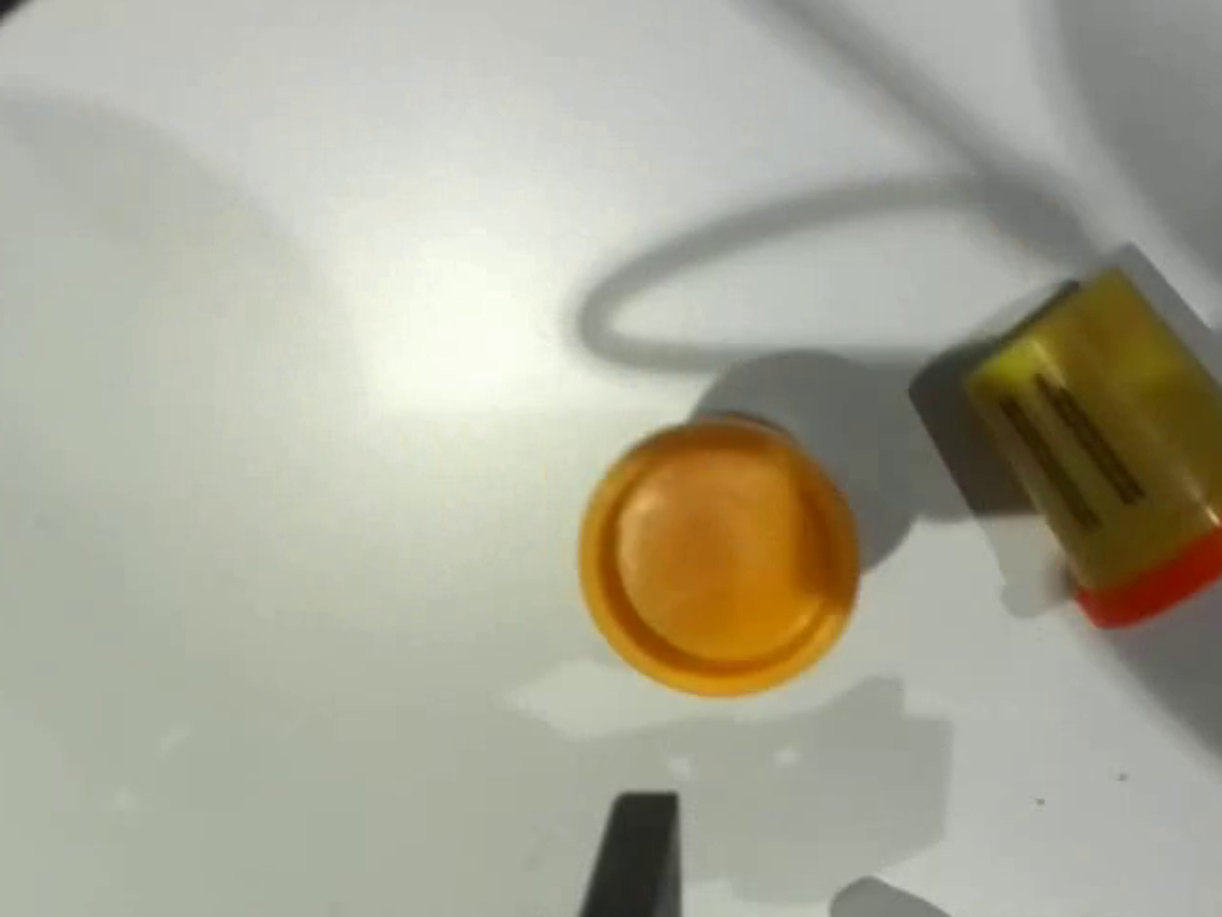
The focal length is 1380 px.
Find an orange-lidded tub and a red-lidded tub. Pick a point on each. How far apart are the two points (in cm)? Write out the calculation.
Orange-lidded tub: pixel (717, 555), depth ≈ 24.8 cm
Red-lidded tub: pixel (1138, 455), depth ≈ 25.2 cm
Offset across the image ≈ 7.8 cm
Depth offset = 25.2 - 24.8 = 0.4 cm
Straight-line distance = √(offset across the image² + depth offset²) = √(7.8² + 0.4²) = 7.8 cm
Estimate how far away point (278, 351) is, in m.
0.291
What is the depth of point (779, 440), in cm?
24.5
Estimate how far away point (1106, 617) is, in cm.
27.2
